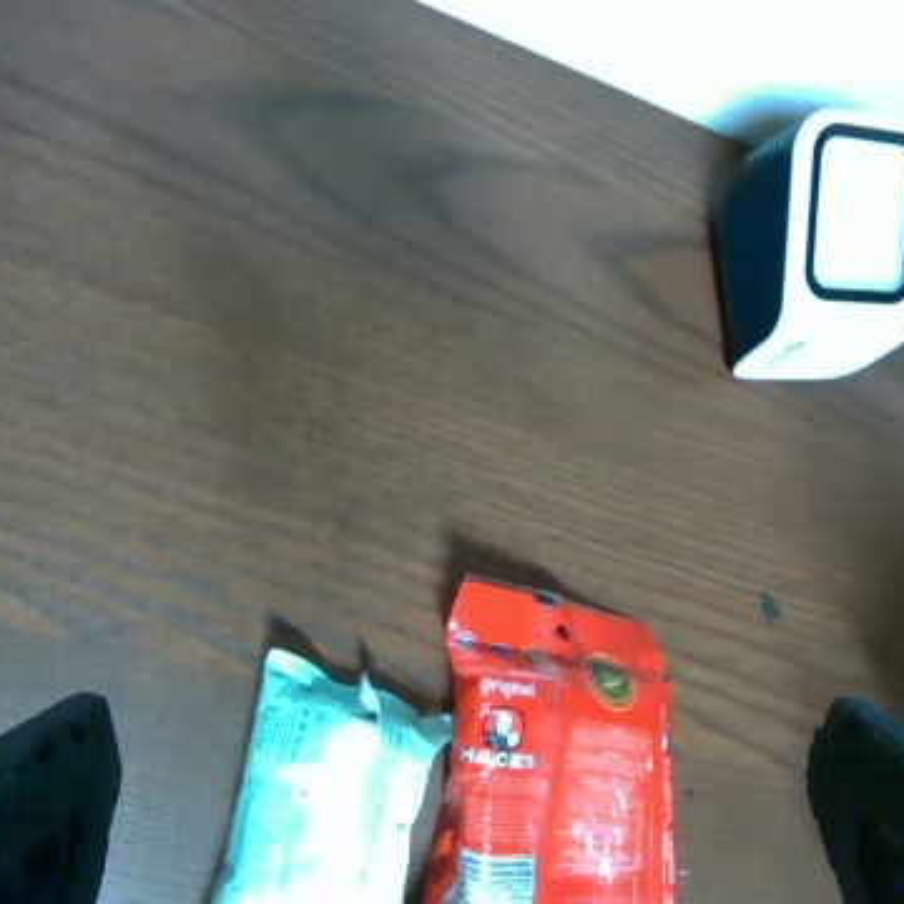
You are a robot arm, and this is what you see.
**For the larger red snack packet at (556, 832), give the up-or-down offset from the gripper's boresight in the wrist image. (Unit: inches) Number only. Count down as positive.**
8.4

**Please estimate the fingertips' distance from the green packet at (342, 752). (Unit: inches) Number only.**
9.5

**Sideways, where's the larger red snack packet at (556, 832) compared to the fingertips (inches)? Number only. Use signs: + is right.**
1.6

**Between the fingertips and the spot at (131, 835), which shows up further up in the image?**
the fingertips

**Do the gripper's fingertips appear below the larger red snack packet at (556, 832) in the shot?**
no

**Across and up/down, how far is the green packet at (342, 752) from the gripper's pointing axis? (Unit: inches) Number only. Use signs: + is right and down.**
-1.8, 6.8

